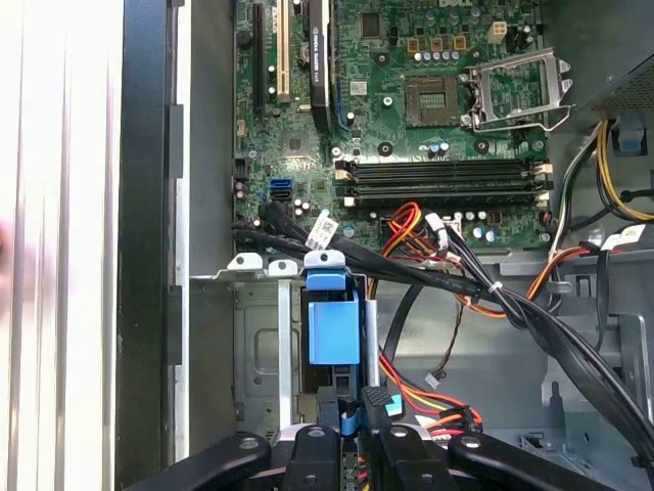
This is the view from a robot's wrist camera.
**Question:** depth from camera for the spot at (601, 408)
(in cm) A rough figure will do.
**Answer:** 19

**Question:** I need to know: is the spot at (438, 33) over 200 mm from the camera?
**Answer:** yep

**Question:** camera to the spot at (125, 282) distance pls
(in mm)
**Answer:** 159

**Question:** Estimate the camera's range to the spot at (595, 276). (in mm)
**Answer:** 249

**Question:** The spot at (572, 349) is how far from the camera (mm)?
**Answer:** 208

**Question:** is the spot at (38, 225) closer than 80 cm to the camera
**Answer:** yep

